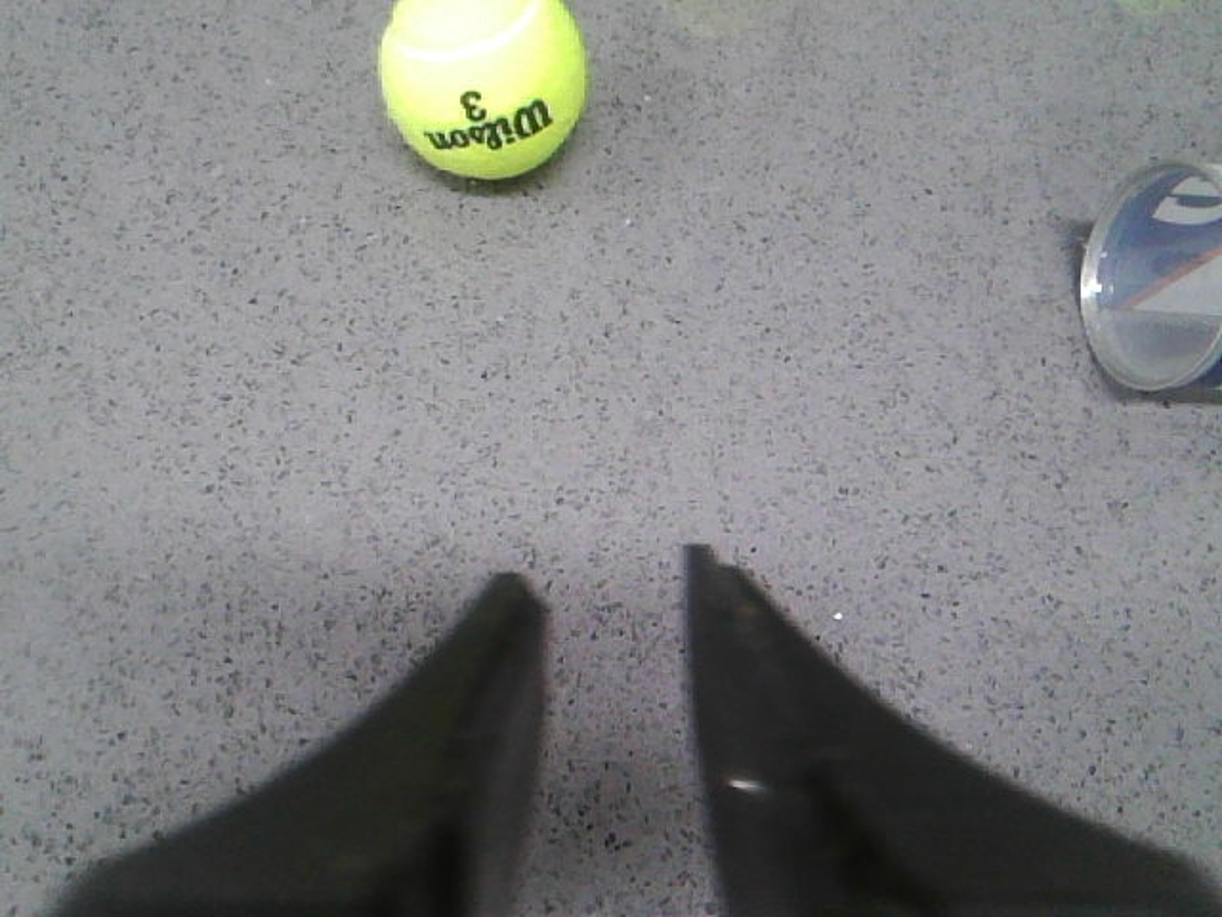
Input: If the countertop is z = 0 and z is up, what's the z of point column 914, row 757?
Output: Its height is 200 mm.
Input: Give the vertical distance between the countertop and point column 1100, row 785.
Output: It's 0 mm up.
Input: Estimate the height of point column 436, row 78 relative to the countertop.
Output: Its height is 51 mm.
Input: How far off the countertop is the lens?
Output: It's 273 mm up.
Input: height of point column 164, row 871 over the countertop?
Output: It's 204 mm up.
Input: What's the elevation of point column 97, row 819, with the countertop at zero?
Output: Its height is 0 mm.
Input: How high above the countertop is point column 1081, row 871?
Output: It's 214 mm up.
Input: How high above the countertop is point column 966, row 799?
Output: Its height is 205 mm.
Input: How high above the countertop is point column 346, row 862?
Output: It's 206 mm up.
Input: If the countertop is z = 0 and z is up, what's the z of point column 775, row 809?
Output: Its height is 189 mm.
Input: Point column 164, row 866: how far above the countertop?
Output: It's 204 mm up.
